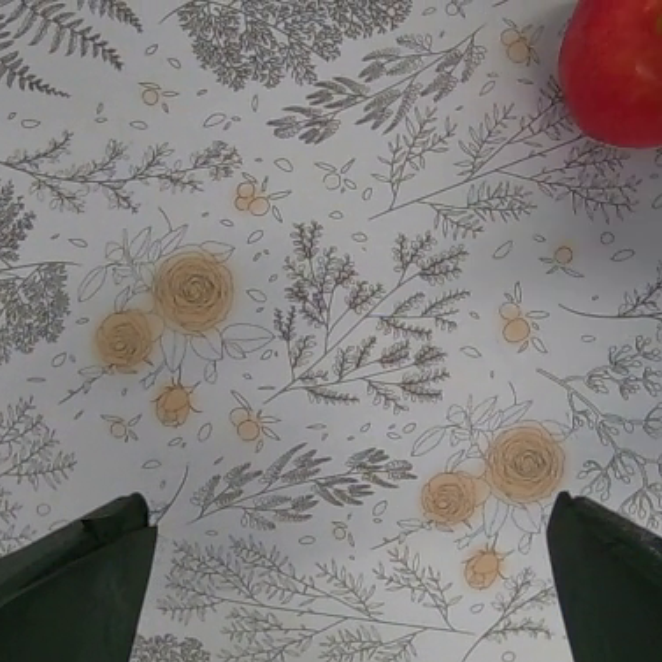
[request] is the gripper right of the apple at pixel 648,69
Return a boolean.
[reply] false
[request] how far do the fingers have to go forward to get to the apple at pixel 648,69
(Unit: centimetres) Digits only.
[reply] 19.1
